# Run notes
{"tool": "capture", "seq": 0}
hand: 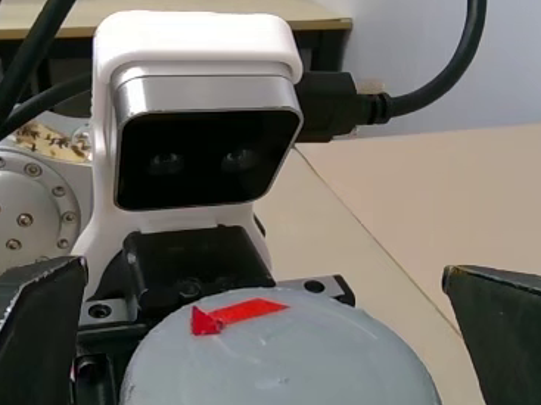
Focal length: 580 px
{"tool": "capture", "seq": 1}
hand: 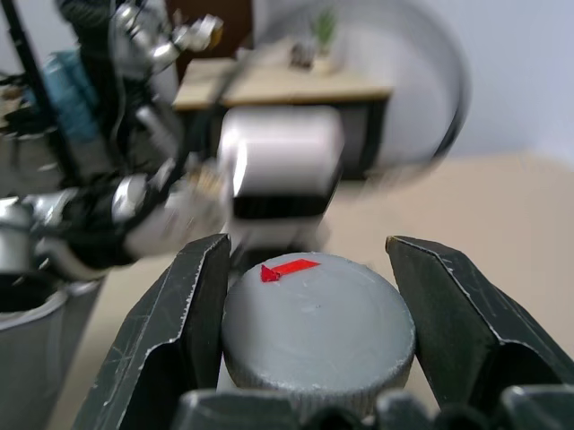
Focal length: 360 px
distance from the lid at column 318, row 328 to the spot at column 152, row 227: 191 millimeters
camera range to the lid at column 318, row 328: 78 millimeters
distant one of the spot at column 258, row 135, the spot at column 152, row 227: the spot at column 152, row 227
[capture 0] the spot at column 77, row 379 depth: 130 millimeters
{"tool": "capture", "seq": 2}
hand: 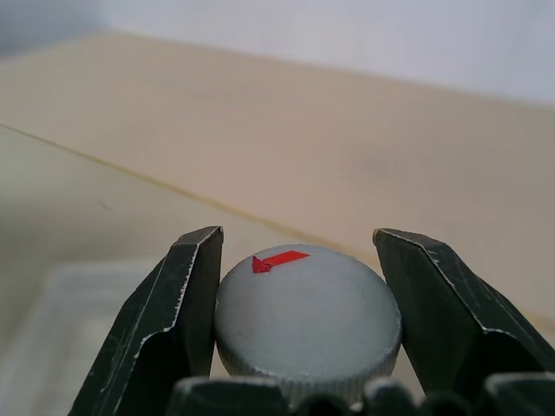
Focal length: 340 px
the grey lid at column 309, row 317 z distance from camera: 76 millimeters
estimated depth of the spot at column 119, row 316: 63 millimeters
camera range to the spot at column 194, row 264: 74 millimeters
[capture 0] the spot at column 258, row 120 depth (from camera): 128 millimeters
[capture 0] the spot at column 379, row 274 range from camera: 467 millimeters
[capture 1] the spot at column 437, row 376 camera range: 76 millimeters
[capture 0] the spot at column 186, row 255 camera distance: 153 millimeters
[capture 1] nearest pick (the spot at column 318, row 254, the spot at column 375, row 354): the spot at column 375, row 354
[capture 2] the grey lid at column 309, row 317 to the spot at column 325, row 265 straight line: 18 millimeters
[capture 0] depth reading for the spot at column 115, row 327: 135 millimeters
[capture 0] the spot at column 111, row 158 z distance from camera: 136 millimeters
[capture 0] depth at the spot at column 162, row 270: 146 millimeters
